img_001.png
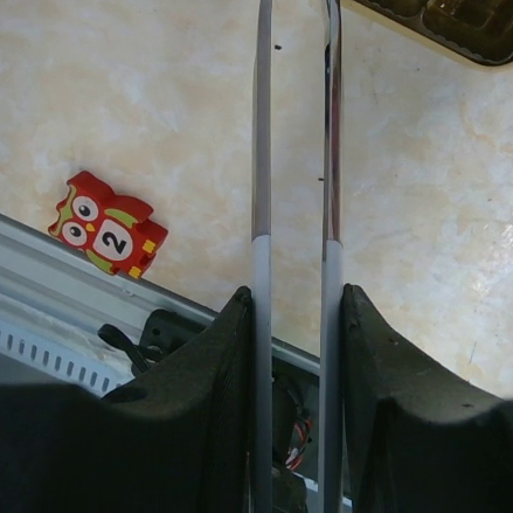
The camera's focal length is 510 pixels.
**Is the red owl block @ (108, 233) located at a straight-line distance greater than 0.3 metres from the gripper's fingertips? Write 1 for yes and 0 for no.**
0

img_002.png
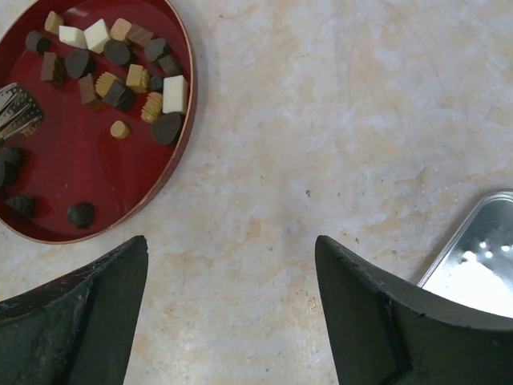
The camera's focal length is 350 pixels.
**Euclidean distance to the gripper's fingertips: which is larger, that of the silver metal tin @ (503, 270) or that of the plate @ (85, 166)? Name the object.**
the plate

